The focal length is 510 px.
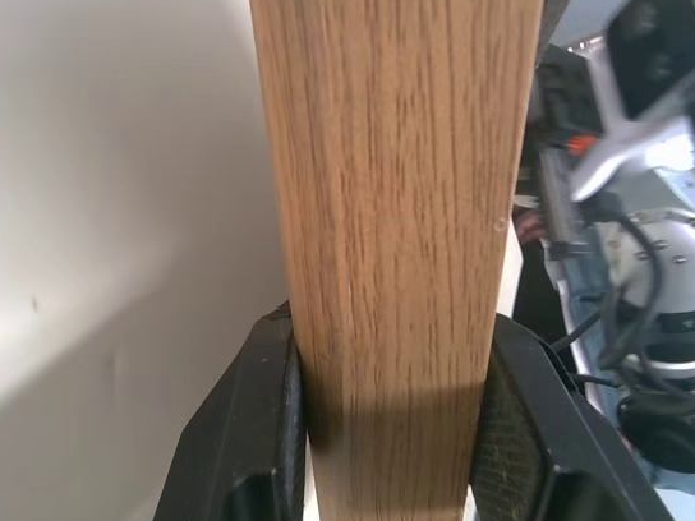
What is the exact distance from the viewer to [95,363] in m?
0.10

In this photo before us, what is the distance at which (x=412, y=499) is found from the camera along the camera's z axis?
0.262 feet

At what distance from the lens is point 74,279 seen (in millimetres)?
97

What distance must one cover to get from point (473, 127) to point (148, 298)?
81mm

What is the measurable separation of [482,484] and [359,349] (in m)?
0.03

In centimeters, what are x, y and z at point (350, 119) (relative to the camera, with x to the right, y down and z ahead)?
(0.0, -1.5, 5.6)

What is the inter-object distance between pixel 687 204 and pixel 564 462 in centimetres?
22.2

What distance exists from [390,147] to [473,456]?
0.162 ft

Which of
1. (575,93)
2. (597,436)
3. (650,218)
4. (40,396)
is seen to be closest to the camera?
(597,436)

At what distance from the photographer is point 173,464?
5.9cm

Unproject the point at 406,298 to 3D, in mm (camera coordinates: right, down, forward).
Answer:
(7, 5, 63)

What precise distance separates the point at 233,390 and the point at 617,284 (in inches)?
10.48

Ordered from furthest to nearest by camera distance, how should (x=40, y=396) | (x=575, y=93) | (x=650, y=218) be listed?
(x=650, y=218) → (x=575, y=93) → (x=40, y=396)

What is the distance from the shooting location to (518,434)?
6.1 cm

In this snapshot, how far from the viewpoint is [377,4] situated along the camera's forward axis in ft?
0.17

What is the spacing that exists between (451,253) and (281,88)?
2.7 cm

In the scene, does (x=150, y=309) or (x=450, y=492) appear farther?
(x=150, y=309)

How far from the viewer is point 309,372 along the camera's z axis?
70mm

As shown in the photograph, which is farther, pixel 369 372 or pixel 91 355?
pixel 91 355

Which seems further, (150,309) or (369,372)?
(150,309)

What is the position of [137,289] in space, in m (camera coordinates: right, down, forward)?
(-0.045, 0.006, 0.107)

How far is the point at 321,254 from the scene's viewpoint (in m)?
0.06

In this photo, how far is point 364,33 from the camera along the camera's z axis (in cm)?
5.3
